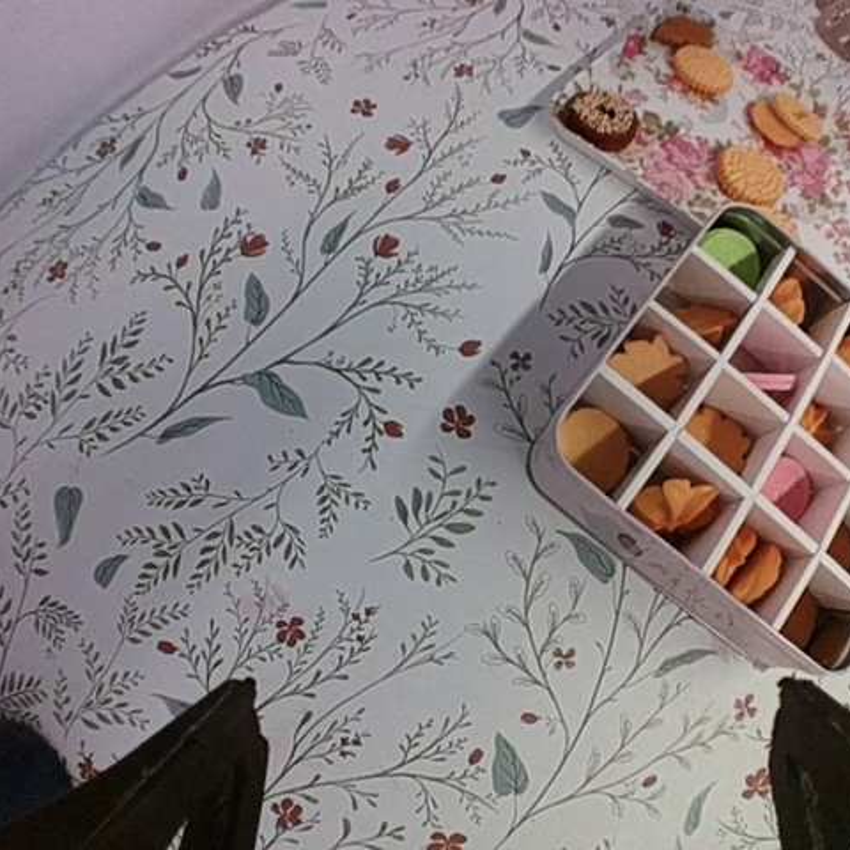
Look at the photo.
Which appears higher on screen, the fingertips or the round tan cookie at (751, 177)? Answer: the round tan cookie at (751, 177)
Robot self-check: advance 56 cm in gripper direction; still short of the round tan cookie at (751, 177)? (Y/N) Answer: N
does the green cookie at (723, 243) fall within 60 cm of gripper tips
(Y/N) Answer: Y
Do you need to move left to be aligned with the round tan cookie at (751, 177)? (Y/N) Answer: N
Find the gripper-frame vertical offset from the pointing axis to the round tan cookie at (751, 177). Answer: up: 7.6 cm
